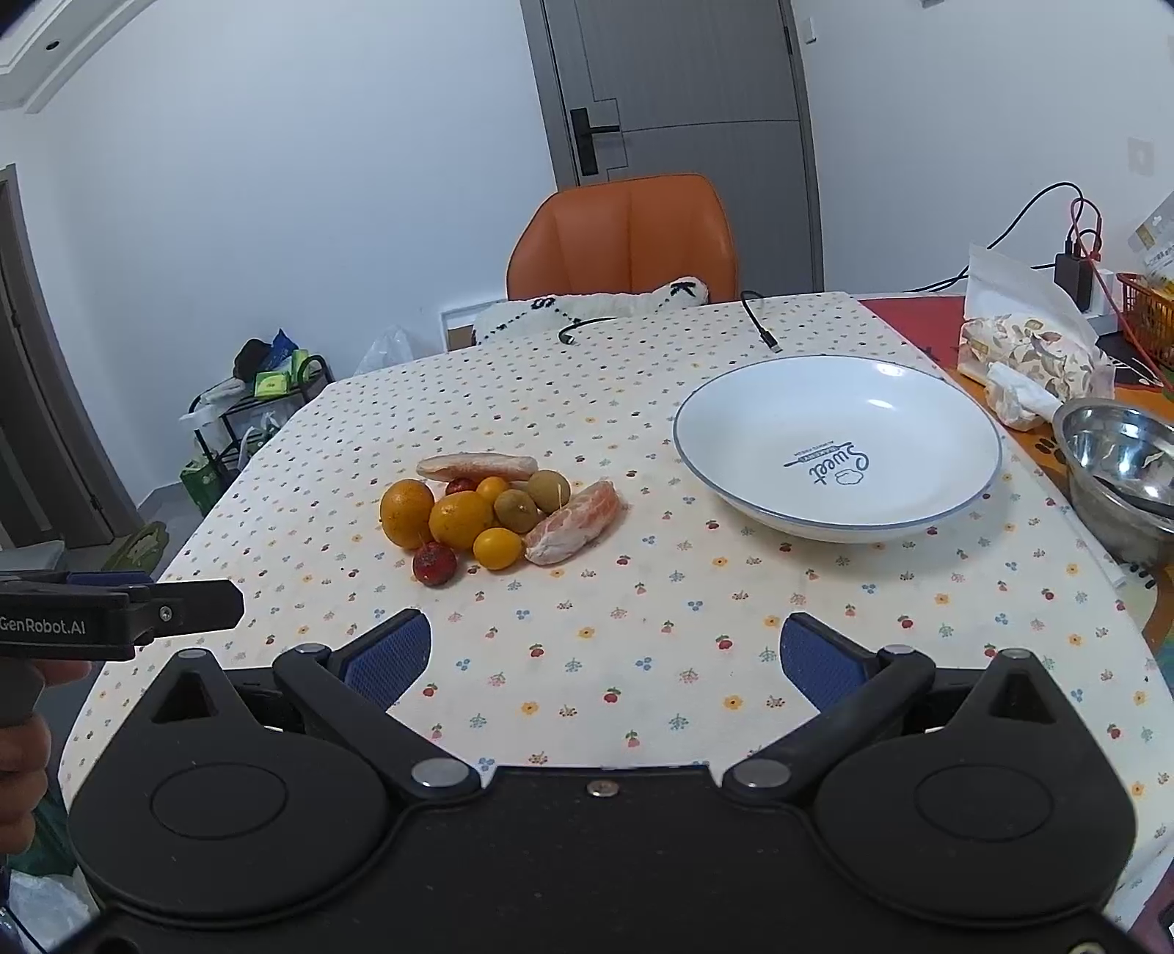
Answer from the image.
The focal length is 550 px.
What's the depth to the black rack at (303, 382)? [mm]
approx. 1755 mm
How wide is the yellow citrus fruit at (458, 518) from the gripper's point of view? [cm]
approx. 3.7 cm
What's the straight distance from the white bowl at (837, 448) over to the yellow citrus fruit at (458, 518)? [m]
approx. 0.248 m
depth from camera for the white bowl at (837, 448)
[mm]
approx. 346 mm
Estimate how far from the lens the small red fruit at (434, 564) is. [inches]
approx. 12.0 in
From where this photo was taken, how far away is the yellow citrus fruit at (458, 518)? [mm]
approx. 314 mm
